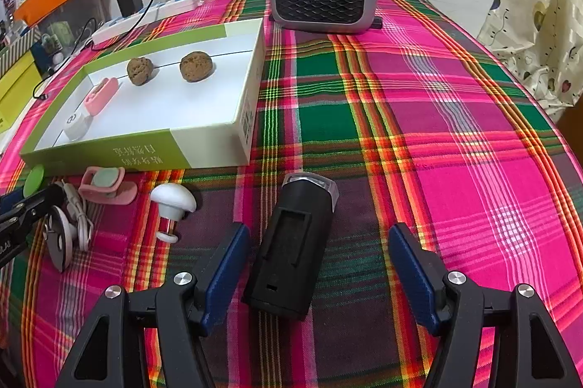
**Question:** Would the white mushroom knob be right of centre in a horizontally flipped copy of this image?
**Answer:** yes

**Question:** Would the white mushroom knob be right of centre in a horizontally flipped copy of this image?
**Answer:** yes

